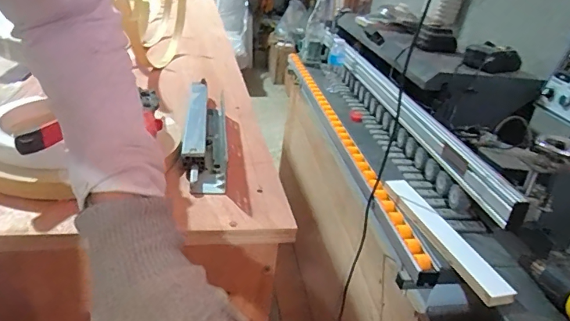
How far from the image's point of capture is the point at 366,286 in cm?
109.4

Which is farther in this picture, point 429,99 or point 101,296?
point 429,99

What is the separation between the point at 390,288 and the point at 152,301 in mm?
796

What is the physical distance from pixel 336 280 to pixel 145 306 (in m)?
1.310

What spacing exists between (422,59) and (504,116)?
29.0 cm

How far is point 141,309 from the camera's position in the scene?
0.857ft

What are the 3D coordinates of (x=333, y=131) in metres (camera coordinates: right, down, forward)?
(0.149, -0.088, 1.340)

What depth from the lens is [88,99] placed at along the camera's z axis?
13.05 inches

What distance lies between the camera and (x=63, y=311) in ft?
1.544

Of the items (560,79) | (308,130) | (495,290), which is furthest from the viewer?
(308,130)

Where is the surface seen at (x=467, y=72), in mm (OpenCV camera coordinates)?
(502, -242, 1206)

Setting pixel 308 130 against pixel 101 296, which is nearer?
pixel 101 296

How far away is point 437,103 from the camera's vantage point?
45.75 inches

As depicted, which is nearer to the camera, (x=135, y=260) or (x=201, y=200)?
(x=135, y=260)

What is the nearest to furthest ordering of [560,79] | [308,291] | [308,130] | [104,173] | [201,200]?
[104,173]
[201,200]
[560,79]
[308,291]
[308,130]

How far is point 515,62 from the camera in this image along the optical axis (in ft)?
3.944

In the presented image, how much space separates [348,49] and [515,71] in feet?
2.081

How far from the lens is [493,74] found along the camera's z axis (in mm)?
1224

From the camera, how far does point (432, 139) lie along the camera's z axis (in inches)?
39.89

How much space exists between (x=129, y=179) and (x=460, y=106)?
3.936 ft

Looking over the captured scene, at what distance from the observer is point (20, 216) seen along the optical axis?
453mm

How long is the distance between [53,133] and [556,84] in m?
1.187

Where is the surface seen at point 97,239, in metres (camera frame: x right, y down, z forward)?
(-0.123, 0.052, 0.288)
